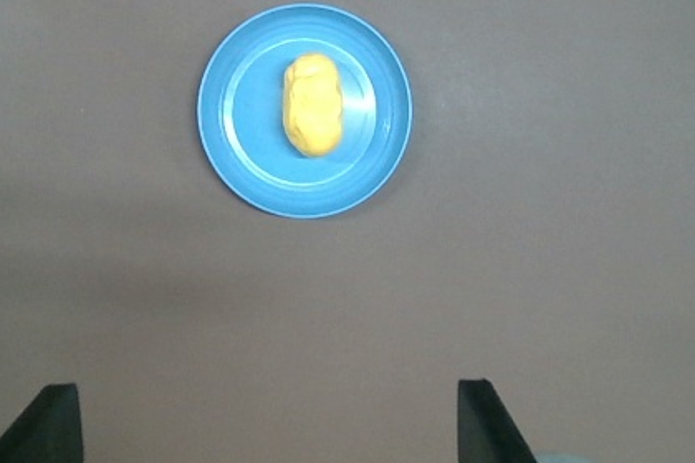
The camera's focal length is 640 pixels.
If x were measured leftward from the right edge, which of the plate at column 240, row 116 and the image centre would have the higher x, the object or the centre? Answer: the object
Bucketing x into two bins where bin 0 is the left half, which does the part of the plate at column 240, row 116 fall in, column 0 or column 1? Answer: column 0
